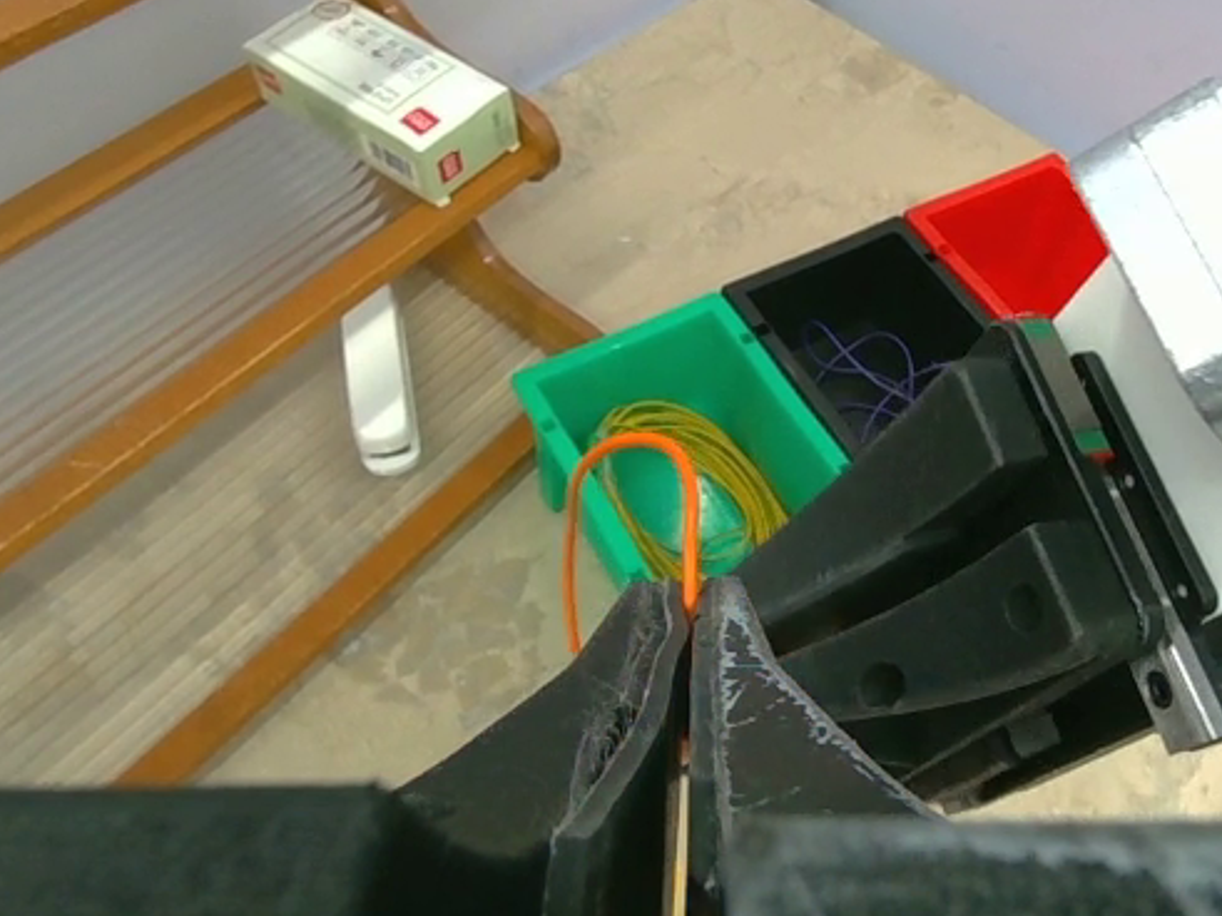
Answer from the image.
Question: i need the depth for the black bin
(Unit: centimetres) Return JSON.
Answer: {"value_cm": 61.7}

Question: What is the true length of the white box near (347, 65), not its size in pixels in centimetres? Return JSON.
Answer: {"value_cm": 11.8}

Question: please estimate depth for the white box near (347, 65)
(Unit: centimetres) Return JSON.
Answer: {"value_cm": 46.9}

